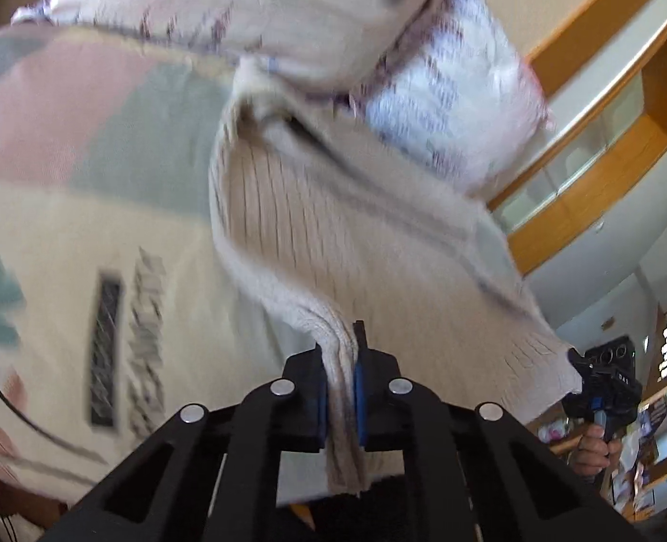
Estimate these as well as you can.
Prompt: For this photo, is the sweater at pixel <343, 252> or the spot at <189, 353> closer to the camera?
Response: the spot at <189, 353>

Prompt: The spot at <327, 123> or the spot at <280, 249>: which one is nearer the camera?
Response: the spot at <280, 249>

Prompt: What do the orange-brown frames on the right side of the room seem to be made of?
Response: They seem to be made of wood.

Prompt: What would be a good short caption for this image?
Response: Two grippers handling a knit garment

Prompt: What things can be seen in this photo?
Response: A bed with a patterned cover, pillows, a beige garment, black gripper fingers, another gripper held by a hand, and wood-framed panels in the background.

